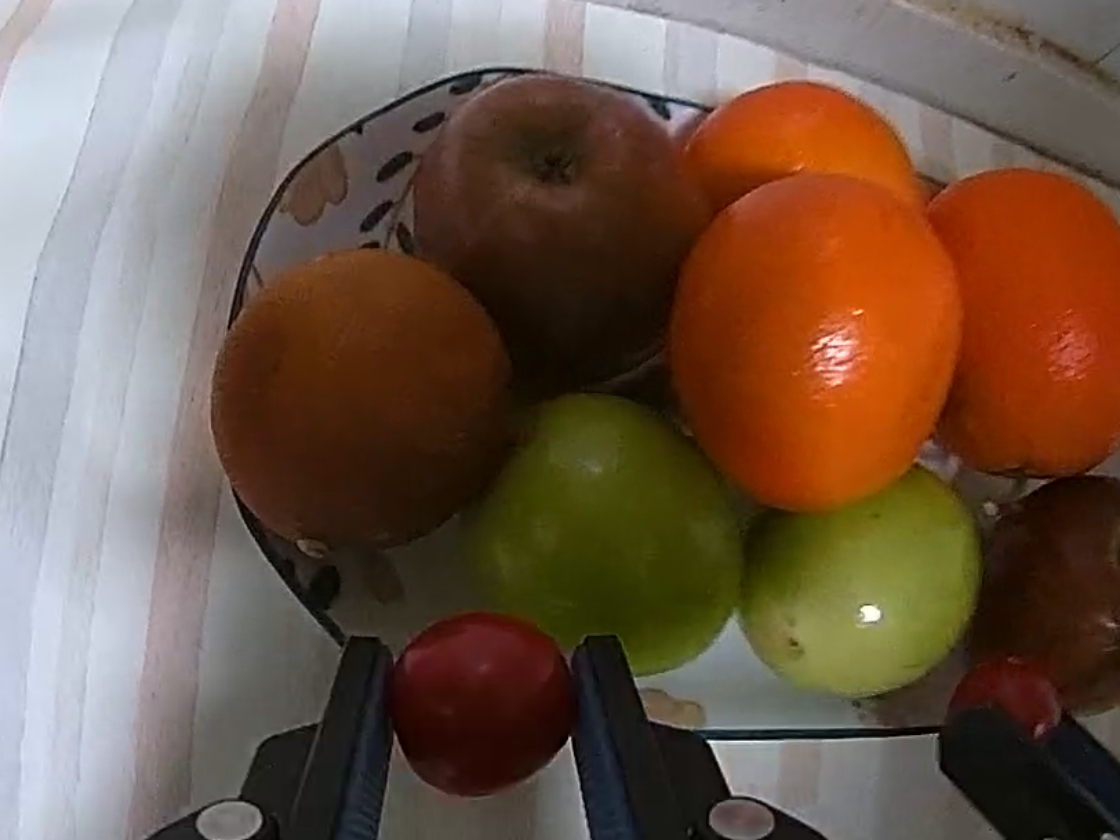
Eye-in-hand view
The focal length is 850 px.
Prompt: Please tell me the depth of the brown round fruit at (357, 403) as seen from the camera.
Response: I'd estimate 13.6 centimetres.

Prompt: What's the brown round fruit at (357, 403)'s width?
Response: Maybe 5.2 centimetres.

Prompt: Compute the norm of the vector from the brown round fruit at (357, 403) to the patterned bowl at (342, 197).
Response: Roughly 7.6 centimetres.

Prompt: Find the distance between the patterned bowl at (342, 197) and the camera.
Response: 19.2 centimetres.

